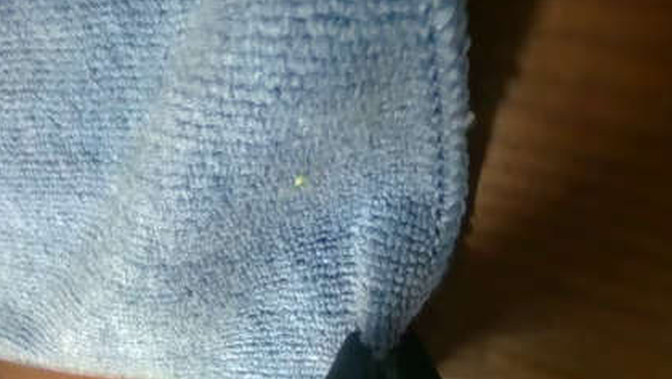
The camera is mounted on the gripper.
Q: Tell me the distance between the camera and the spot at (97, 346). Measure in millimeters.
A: Around 124 mm
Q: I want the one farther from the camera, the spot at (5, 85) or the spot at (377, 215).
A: The spot at (5, 85)
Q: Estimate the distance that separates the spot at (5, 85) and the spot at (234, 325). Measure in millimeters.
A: Around 65 mm
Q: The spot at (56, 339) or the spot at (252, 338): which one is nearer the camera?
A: The spot at (252, 338)
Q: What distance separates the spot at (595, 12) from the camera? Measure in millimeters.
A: Around 62 mm
